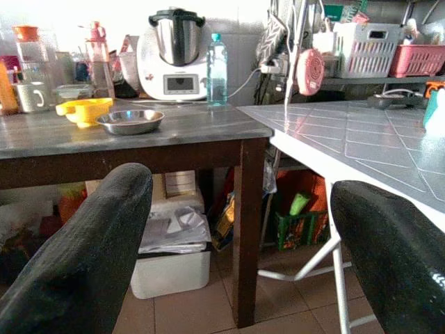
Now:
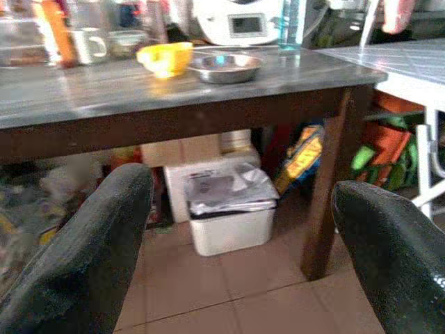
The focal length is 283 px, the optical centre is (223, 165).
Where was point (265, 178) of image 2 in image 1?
[202, 221]
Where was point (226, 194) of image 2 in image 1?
[159, 236]
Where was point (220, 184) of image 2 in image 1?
[157, 225]
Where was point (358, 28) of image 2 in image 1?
[280, 89]
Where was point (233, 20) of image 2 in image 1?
[168, 79]
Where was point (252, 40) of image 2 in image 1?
[184, 96]
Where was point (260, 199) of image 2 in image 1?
[191, 241]
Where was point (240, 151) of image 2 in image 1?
[186, 195]
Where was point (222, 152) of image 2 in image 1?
[166, 196]
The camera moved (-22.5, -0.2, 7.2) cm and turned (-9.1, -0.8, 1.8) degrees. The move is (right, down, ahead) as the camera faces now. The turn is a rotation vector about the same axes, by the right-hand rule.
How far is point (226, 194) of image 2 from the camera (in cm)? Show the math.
Match in image 1: (159, 236)
Lens distortion: small
Without the rotation = (159, 236) rotated by (9.1, 0.8, -1.8) degrees = (166, 191)
Parallax in x = 166 - 226 = -60 px
Pixels from centre = 166 - 223 = -57 px
Depth = (focal length * move right - pixels from centre * move ahead) / parallax = (283 * (-22.5) - (-57) * 7.2) / (-60) = (-6367.5 - (-410.4)) / (-60) = -5957.1 / (-60) = 99.3 cm
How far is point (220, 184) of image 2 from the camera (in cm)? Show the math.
Match in image 1: (157, 225)
Lens distortion: small
Without the rotation = (157, 225) rotated by (9.1, 0.8, -1.8) degrees = (164, 181)
Parallax in x = 164 - 220 = -56 px
Pixels from centre = 164 - 223 = -59 px
Depth = (focal length * move right - pixels from centre * move ahead) / parallax = (283 * (-22.5) - (-59) * 7.2) / (-56) = (-6367.5 - (-424.8)) / (-56) = -5942.7 / (-56) = 106.1 cm
